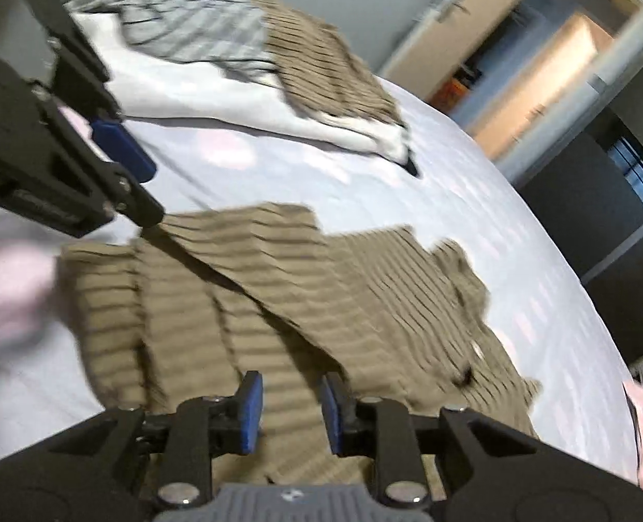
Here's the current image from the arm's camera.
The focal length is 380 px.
How far away from the viewer does the surface at (386, 106) sit? Use metres.
Answer: 0.625 m
Is the separation between the surface at (284, 122) and the camera under 0.9 m? Return a boolean.
Answer: true
The surface at (53, 192) or the surface at (239, 155), farther from camera?
Answer: the surface at (239, 155)
Check if the surface at (148, 298) is closer to camera than the surface at (598, 414). Return a boolean.
Answer: true
From this vantage point, how far off is the surface at (550, 372)? Use metres.
Answer: 0.561 m
I need the actual distance from the surface at (239, 155) to the surface at (148, 298), not the on-screen one. Use metres.
Answer: 0.235 m
What is the true 3D distance from the surface at (598, 414) to the surface at (53, 192)? Use metres.
Answer: 0.936 m
